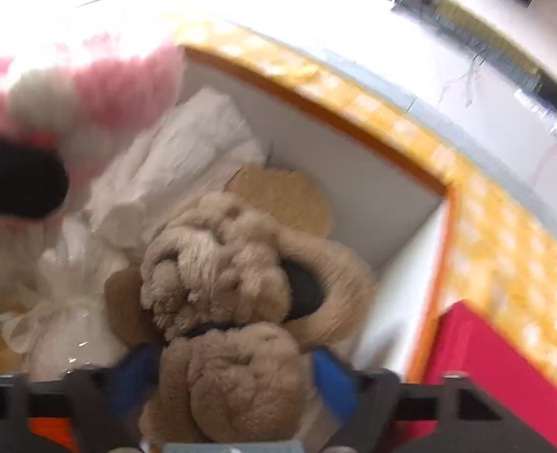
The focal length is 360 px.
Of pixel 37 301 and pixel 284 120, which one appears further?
pixel 284 120

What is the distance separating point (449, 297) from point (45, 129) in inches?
12.71

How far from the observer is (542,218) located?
51.02 inches

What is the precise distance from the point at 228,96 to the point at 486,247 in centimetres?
31.5

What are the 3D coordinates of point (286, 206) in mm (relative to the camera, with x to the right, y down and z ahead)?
(5, -13, 233)

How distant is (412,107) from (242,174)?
1405mm

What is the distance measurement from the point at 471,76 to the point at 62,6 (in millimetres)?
1914

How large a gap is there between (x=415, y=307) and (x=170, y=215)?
14.3 cm

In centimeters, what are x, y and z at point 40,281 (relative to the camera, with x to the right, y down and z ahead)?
(-14.5, 3.1, 18.7)

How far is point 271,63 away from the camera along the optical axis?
464 millimetres

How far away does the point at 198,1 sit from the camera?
1.584 meters

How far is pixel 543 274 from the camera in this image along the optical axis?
38.3 centimetres

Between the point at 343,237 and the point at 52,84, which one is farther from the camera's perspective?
the point at 343,237

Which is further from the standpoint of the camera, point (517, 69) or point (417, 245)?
point (517, 69)

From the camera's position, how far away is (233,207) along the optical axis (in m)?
0.151

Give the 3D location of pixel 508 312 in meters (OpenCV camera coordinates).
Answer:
(0.245, 0.081, 0.320)

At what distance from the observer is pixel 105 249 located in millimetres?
195

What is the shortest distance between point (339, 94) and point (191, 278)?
1.318 feet

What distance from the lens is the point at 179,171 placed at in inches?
8.13

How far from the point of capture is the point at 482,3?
1224 millimetres

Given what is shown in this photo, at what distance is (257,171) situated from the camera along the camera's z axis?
23.5 cm

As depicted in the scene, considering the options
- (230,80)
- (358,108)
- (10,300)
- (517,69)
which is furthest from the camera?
(517,69)

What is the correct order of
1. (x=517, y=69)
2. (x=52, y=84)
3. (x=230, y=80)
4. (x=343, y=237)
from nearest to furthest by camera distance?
1. (x=52, y=84)
2. (x=230, y=80)
3. (x=343, y=237)
4. (x=517, y=69)
